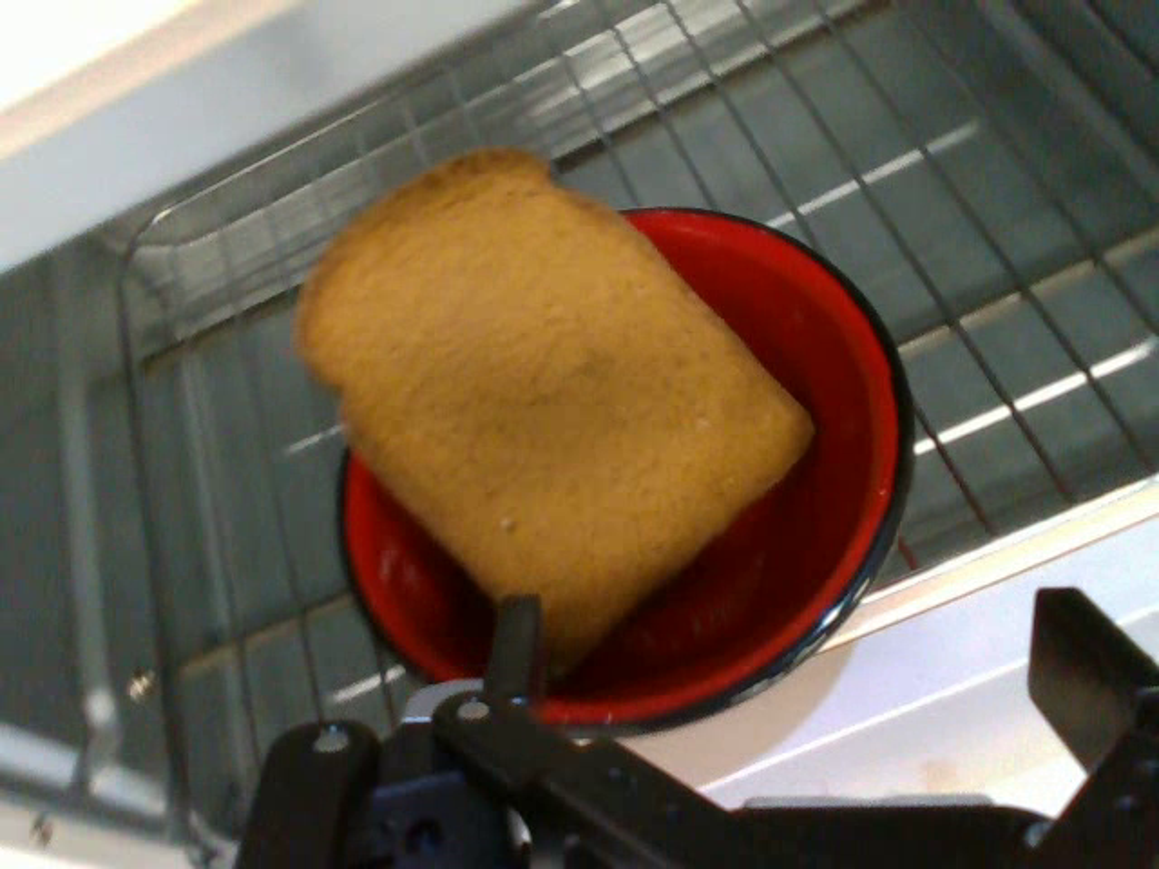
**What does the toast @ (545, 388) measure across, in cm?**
13.4 centimeters

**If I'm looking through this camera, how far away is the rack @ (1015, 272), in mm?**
365 millimeters

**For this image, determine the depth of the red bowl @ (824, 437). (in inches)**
12.1 inches

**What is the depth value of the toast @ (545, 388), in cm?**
30.6 centimeters

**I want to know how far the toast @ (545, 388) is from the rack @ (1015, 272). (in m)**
0.169 meters

